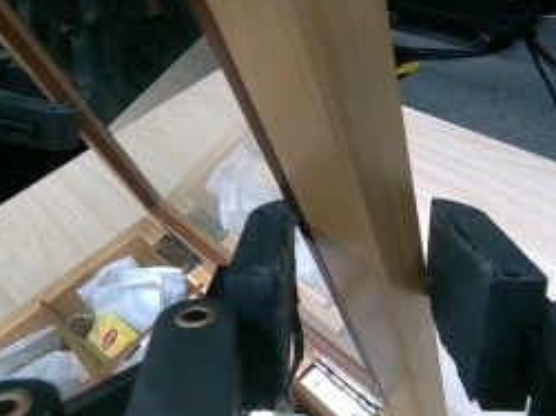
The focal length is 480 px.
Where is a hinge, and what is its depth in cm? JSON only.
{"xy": [351, 403], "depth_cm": 21.6}
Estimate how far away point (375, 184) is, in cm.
7.5
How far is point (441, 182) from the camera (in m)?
0.41
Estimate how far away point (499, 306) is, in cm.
7.4
